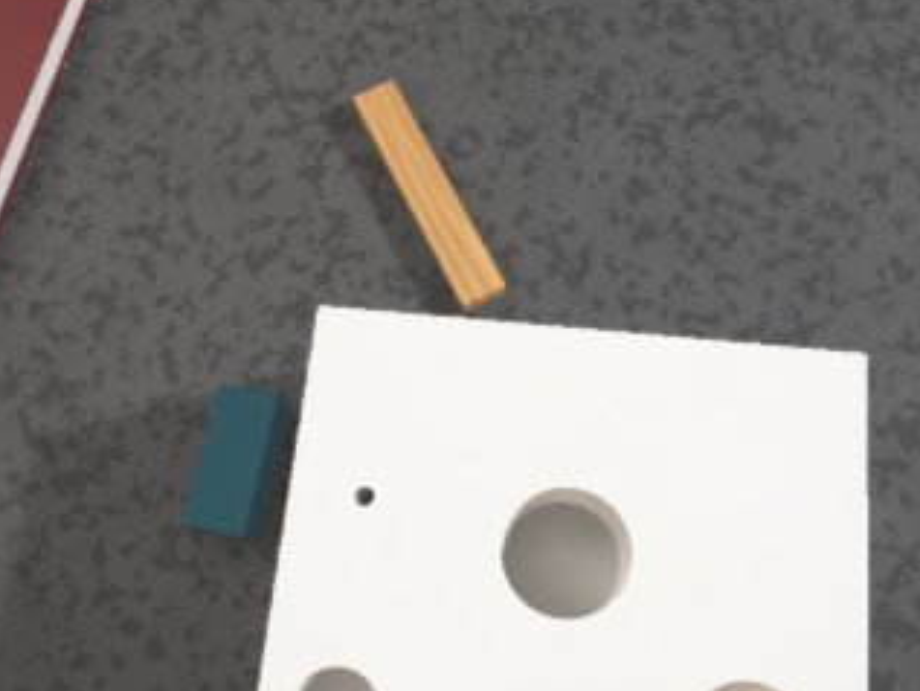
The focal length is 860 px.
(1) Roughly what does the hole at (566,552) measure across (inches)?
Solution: 1.5
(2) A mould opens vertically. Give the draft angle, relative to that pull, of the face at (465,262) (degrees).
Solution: 89
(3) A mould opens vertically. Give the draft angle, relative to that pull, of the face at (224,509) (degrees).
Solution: 90
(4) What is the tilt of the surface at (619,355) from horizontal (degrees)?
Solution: 0
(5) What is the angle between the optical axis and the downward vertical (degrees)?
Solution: 19
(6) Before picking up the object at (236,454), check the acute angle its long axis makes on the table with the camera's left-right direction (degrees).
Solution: 80
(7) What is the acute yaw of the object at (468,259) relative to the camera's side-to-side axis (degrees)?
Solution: 64
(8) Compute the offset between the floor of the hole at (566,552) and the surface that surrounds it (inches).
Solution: 1.2
